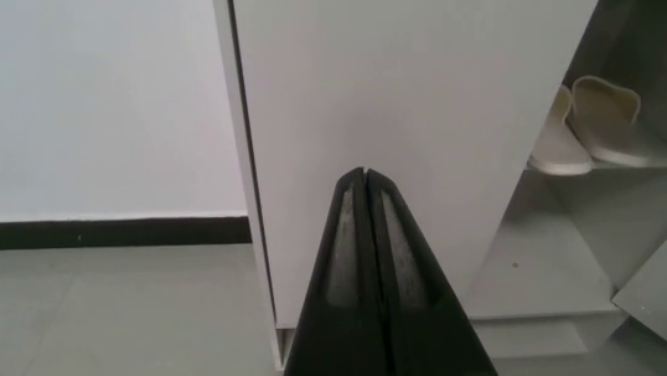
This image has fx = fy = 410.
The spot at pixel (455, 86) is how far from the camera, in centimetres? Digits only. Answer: 29
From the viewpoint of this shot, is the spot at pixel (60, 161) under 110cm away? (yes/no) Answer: Yes
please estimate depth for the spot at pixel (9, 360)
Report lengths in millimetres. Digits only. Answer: 594
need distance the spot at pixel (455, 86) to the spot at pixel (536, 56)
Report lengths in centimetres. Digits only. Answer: 6
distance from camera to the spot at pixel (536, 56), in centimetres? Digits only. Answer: 28
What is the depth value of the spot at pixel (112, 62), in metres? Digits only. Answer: 0.53
